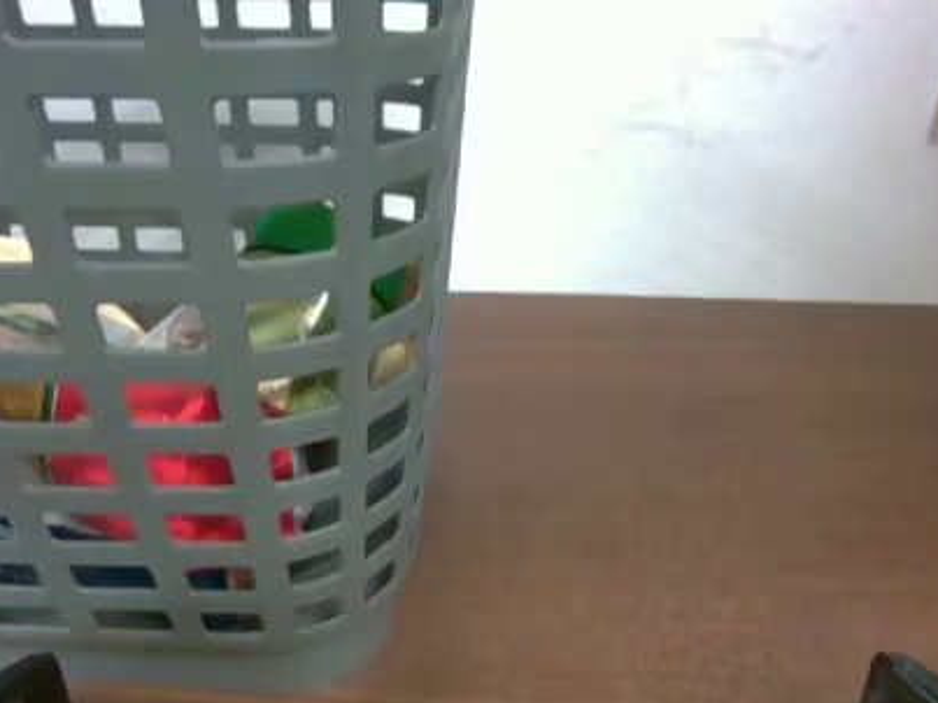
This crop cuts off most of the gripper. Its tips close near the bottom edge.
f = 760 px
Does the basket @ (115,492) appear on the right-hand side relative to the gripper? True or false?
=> false
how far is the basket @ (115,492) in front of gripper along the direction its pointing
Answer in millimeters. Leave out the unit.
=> 114
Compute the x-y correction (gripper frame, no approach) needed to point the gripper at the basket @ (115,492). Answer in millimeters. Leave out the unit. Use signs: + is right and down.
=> [-103, 38]
